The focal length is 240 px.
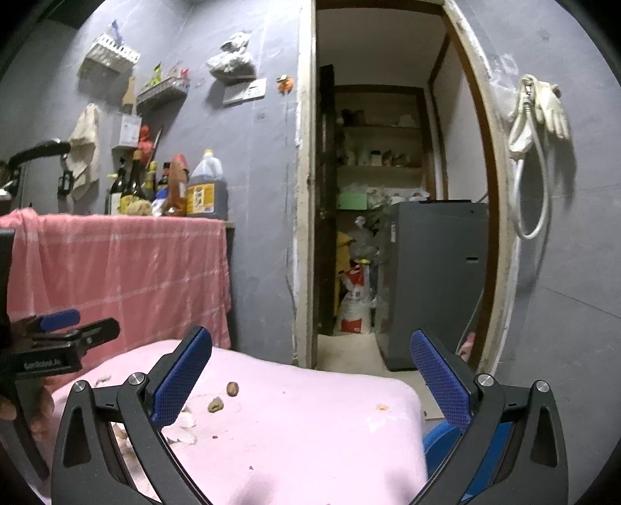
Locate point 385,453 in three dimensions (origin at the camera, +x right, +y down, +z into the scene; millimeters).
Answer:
(74, 186, 162)

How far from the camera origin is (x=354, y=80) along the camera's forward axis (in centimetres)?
169.0

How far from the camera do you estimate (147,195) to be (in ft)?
2.289

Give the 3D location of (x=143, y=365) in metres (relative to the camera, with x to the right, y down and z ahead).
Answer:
(-0.258, 0.167, 0.281)

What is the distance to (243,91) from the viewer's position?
700mm

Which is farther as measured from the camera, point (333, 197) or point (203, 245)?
point (333, 197)

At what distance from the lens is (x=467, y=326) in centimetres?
95.6

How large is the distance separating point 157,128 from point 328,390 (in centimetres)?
116.5

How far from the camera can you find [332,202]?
60.53 inches

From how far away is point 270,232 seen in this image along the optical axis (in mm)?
745

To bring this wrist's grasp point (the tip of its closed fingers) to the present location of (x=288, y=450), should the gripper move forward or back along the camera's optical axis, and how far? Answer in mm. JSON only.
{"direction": "forward", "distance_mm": 46}

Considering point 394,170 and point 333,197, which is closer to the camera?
point 333,197

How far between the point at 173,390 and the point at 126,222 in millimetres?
413

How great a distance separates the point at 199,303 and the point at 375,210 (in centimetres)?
140.4

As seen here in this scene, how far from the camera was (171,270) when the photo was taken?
0.472 metres

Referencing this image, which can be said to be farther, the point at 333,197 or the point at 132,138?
the point at 333,197

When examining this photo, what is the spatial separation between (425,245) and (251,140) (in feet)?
2.750

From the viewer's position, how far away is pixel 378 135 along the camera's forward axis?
1824mm

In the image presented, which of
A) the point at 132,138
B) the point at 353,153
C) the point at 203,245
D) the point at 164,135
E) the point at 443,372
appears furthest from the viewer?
the point at 353,153

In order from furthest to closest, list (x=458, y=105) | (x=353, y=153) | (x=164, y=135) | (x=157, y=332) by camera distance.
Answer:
(x=353, y=153), (x=458, y=105), (x=164, y=135), (x=157, y=332)

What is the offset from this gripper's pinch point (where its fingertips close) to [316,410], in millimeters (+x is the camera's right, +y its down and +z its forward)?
(8, 143, 112)

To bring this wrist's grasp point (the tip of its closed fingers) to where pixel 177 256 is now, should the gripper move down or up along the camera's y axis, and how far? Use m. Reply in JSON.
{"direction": "up", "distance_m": 0.041}

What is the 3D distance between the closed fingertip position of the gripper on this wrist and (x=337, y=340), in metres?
1.480

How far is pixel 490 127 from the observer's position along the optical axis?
58.5 centimetres

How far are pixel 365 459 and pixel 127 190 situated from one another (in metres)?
0.908

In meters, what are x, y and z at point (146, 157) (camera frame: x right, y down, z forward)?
(-0.692, -0.431, 0.779)

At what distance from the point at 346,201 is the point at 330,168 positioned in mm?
342
